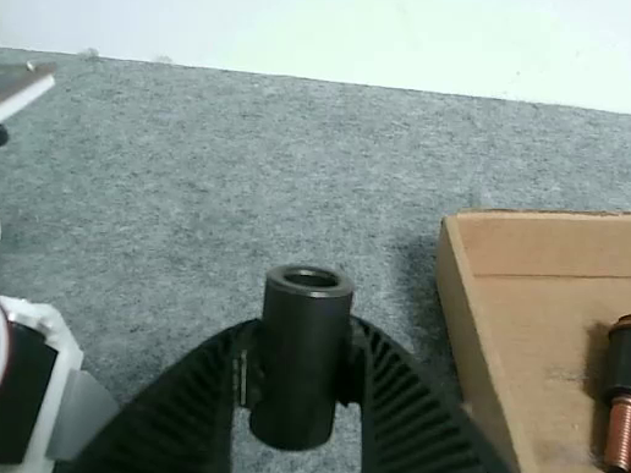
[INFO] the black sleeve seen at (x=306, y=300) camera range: 11.2 centimeters.
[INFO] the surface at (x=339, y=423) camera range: 21.8 centimeters.
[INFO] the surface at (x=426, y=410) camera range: 9.6 centimeters.
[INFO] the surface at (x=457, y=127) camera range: 39.6 centimeters.
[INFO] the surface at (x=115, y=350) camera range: 24.1 centimeters.
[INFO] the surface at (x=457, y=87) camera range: 43.2 centimeters.
